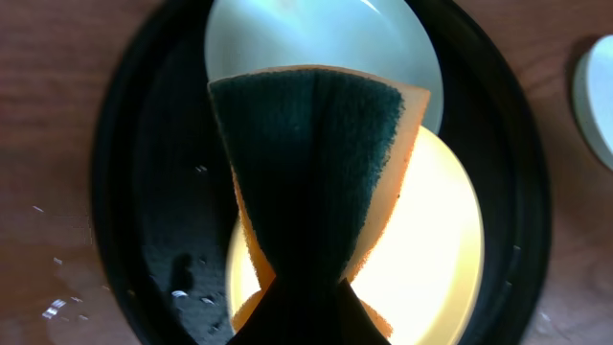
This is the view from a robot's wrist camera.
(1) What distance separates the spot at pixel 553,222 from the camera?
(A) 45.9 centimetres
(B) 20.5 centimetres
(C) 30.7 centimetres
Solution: C
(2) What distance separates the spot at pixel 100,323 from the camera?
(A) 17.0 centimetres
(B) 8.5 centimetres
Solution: A
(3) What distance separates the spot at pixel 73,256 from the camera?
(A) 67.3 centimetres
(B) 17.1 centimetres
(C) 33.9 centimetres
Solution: B
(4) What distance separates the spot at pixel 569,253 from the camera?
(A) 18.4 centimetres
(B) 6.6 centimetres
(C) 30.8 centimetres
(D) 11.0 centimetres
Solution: C
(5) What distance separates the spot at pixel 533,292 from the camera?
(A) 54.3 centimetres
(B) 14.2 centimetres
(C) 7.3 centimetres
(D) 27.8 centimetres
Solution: D
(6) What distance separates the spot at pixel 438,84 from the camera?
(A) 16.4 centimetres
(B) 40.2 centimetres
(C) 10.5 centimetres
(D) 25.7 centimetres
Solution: D
